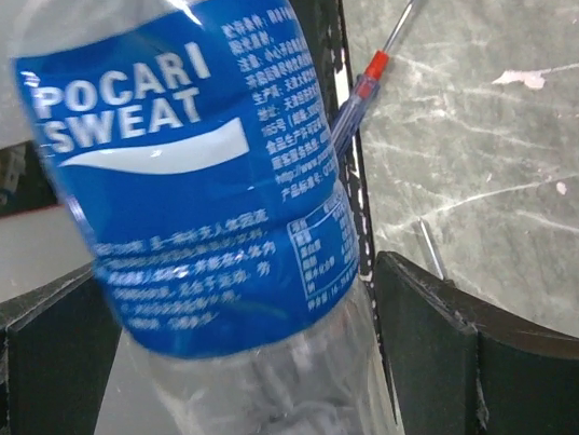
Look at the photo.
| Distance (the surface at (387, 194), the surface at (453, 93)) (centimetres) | 9.1 |
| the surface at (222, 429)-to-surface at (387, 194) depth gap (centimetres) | 26.1 |
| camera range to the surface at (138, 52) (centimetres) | 8.0 |
